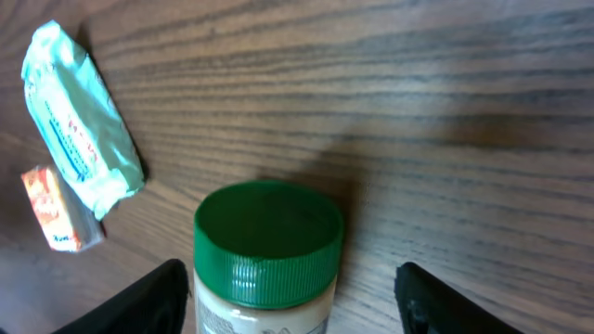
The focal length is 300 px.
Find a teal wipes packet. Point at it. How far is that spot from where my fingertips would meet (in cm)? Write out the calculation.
Where the fingertips would meet: pixel (293, 276), depth: about 9.5 cm
Teal wipes packet: pixel (72, 110), depth: about 19.5 cm
Ahead = object depth - fingertip depth = 19.5 - 9.5 = 10.0 cm
Right of the fingertips: about -14.4 cm
Down from the fingertips: about -7.1 cm
Straight-line distance = sqrt(ahead^2 + right^2 + down^2) = sqrt(10.0^2 + (-14.4)^2 + (-7.1)^2) = 18.9 cm
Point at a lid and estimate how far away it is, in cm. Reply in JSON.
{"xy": [246, 247], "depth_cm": 10.5}
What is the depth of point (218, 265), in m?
0.10
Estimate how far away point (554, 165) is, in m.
0.11
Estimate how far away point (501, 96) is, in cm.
11.0
